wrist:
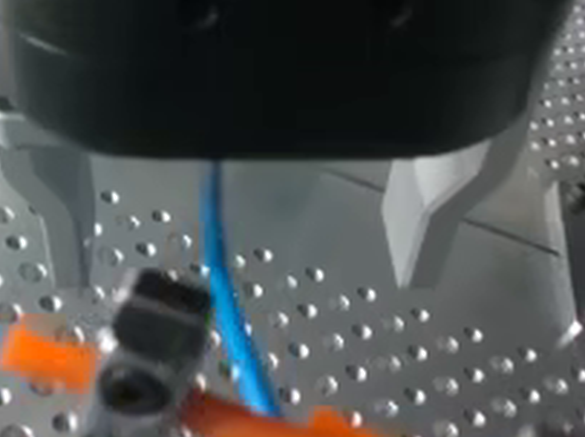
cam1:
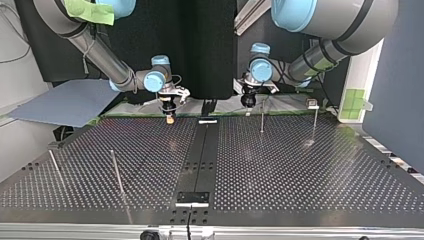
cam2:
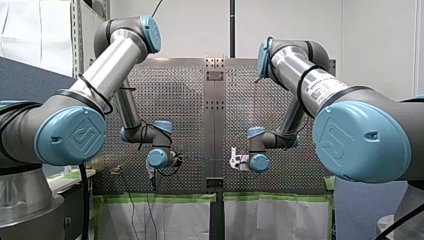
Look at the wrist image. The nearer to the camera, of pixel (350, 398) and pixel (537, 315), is pixel (350, 398).
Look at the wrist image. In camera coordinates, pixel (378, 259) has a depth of 339 mm.
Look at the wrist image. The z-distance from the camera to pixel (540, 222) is 397 mm.
